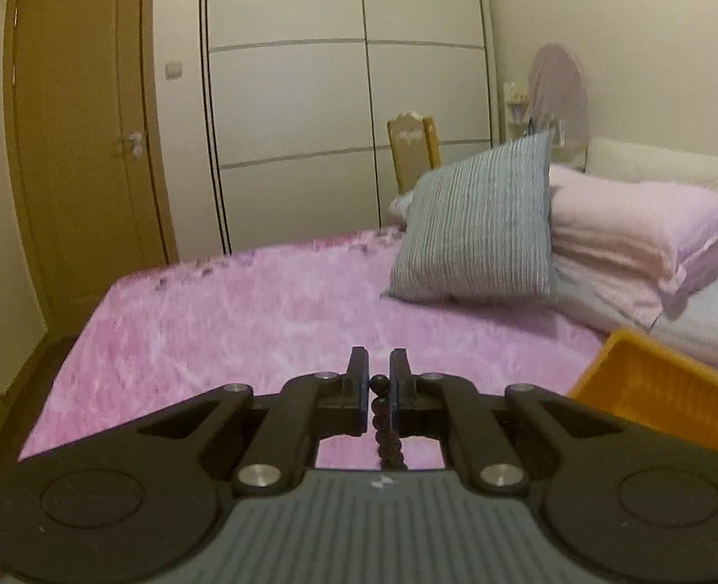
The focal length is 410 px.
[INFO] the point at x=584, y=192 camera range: 0.79 m
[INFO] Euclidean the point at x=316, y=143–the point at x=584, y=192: 1.61 m
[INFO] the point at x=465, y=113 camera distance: 2.36 m
